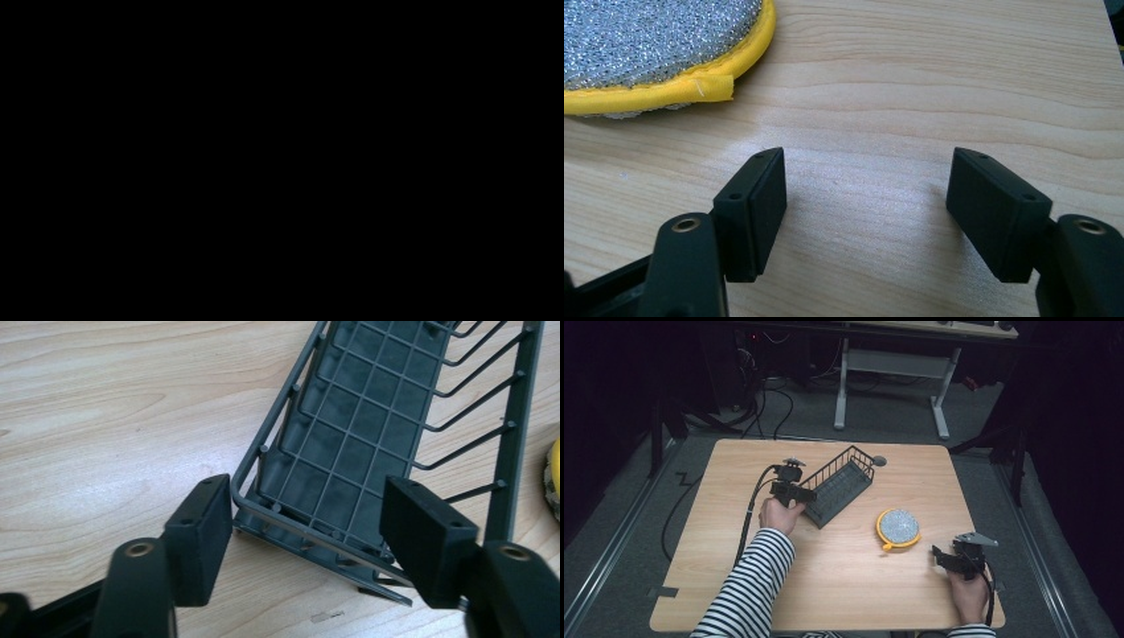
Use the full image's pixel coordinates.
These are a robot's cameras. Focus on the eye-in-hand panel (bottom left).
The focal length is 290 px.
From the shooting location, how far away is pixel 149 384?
20.7 centimetres

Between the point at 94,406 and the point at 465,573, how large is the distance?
227 millimetres

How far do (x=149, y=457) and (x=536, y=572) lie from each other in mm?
196

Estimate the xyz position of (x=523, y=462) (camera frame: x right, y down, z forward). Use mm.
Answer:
(197, -14, 230)

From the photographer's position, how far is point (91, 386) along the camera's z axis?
20.0cm

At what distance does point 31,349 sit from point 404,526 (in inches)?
10.47

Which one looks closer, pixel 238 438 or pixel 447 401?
pixel 238 438

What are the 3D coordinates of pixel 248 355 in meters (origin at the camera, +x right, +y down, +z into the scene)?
(-0.025, -0.098, 0.225)

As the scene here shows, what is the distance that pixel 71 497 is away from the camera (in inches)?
6.98

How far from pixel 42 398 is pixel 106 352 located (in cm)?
5.4

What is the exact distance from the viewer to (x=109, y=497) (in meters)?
0.180

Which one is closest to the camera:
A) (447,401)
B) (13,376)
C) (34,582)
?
(34,582)

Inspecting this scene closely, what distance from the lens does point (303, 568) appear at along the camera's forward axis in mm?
184

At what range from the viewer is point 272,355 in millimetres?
228

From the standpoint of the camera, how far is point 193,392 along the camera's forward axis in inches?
8.25

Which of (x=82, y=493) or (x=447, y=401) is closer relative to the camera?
(x=82, y=493)

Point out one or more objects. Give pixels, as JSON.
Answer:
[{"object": "dark grey wire rack", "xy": [368, 433]}]

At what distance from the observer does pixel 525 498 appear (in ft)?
0.726
